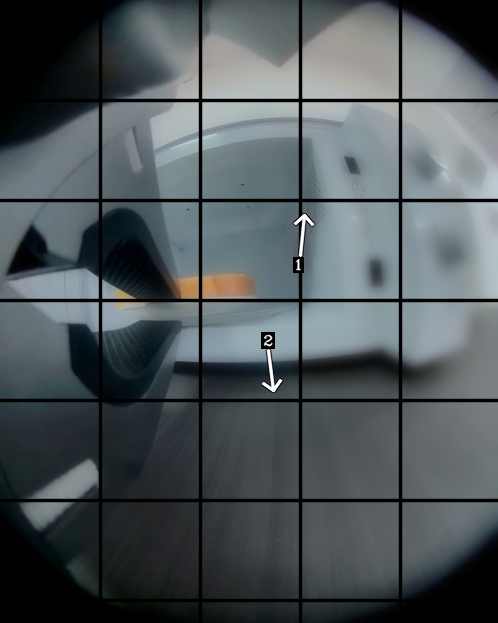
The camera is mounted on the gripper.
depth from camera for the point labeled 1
172 millimeters
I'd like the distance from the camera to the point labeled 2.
107 millimeters
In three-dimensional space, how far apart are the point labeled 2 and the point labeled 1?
210 millimeters
